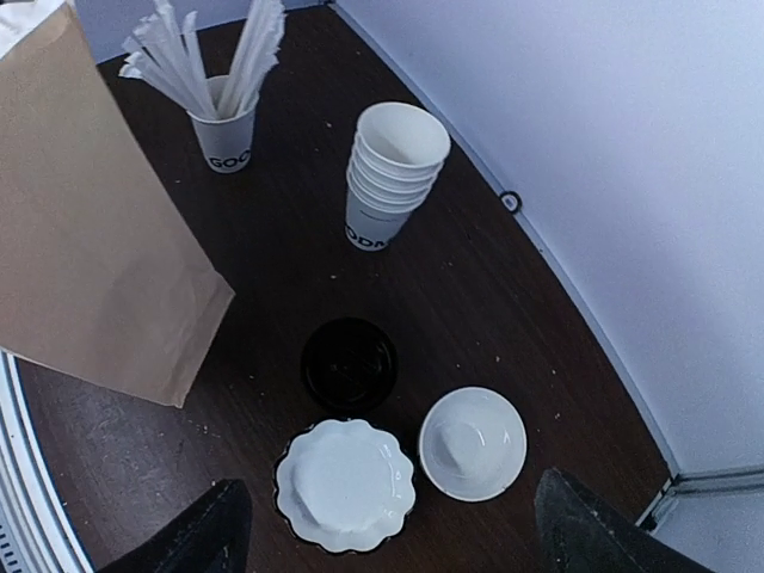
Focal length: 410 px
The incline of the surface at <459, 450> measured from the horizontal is 17°.
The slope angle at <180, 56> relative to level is 67°.
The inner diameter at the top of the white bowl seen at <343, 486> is 12.5 cm.
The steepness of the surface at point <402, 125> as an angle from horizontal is 51°.
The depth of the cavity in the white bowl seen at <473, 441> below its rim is 4.9 cm.
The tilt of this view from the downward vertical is 27°.
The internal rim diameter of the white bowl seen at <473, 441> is 10.5 cm.
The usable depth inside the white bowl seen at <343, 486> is 3.1 cm.
